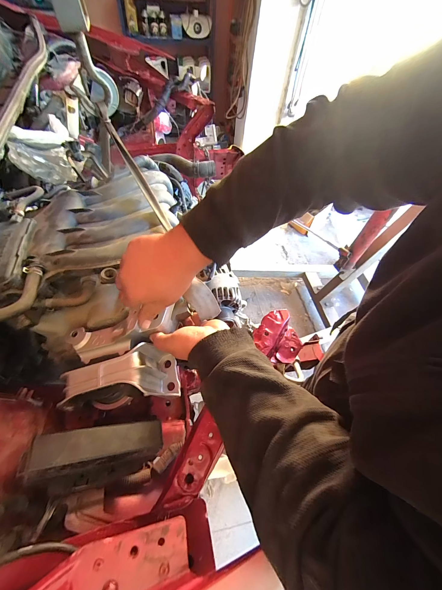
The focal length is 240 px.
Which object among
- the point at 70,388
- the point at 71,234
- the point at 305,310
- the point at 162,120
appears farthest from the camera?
the point at 162,120

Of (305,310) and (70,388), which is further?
(305,310)

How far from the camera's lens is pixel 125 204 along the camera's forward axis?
0.49 meters

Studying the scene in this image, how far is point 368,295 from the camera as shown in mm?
272

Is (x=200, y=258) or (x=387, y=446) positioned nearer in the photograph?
(x=387, y=446)

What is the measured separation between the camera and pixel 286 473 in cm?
23.3

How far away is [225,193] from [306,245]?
1791 mm

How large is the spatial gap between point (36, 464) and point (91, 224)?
363 mm

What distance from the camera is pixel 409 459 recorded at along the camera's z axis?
14.6cm

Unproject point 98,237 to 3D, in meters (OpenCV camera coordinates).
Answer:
(-0.216, -0.101, 0.420)

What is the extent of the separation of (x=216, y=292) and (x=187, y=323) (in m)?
0.10

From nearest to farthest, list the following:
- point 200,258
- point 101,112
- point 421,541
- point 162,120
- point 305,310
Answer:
point 421,541
point 200,258
point 101,112
point 305,310
point 162,120

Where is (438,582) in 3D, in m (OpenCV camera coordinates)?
(0.113, 0.150, 0.124)

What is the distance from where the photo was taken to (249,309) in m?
1.58

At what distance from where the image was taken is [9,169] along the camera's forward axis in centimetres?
61.9

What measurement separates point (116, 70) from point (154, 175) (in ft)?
2.35

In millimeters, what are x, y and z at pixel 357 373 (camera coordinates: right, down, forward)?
(120, 68, 208)

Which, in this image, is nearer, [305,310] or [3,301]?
[3,301]

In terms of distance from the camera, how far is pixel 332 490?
8.44 inches

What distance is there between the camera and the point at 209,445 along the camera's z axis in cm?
33.9

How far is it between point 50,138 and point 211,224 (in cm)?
54.4

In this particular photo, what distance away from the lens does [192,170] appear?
2.281 ft

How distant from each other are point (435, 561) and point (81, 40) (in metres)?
0.69
